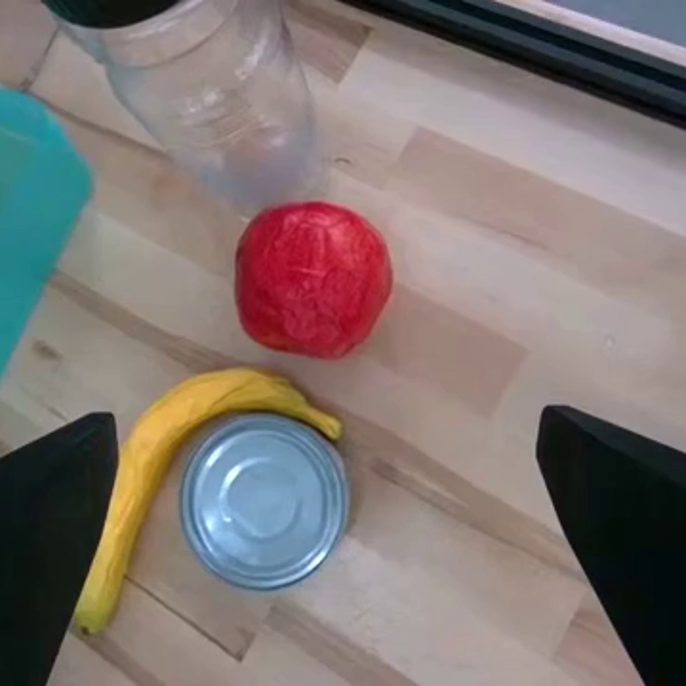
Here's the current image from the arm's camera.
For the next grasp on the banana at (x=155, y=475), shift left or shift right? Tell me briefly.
Should be left.

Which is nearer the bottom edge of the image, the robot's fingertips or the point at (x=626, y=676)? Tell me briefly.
The point at (x=626, y=676) is nearer the bottom of the image than the robot's fingertips.

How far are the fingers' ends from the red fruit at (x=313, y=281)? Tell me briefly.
About 173 mm from the red fruit at (x=313, y=281).

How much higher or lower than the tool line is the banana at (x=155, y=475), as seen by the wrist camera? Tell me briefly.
Looks like 130 mm down.

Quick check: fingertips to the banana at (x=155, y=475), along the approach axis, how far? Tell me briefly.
Approx. 190 mm.

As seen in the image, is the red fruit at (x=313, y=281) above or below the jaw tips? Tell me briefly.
In the image, the red fruit at (x=313, y=281) is above the jaw tips.

